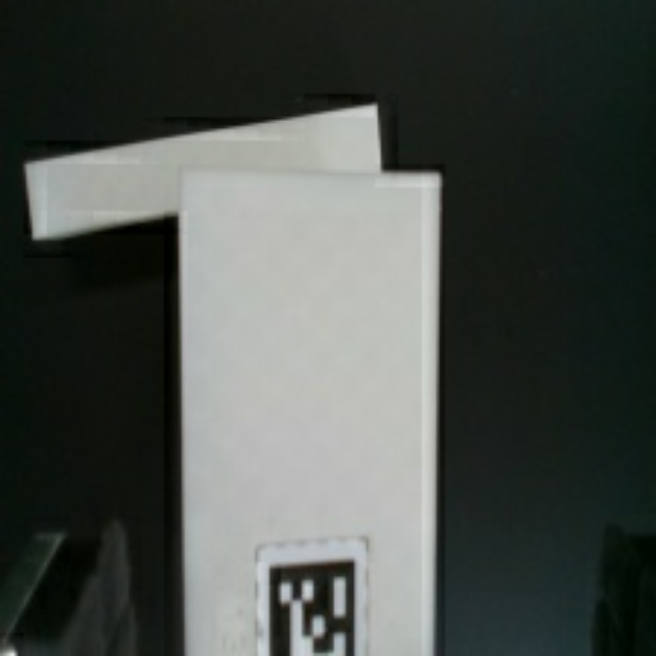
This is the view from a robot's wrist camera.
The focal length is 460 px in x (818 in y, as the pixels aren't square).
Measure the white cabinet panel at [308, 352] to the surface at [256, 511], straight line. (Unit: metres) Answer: 0.023
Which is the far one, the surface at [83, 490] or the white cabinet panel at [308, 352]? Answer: surface at [83, 490]
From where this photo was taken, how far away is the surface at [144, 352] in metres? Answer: 0.255
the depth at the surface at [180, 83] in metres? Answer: 0.249
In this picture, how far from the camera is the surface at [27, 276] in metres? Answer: 0.246
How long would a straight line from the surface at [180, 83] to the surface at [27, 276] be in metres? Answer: 0.099
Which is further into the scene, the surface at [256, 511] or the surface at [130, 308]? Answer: surface at [130, 308]
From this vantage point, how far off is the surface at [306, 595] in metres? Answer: 0.106
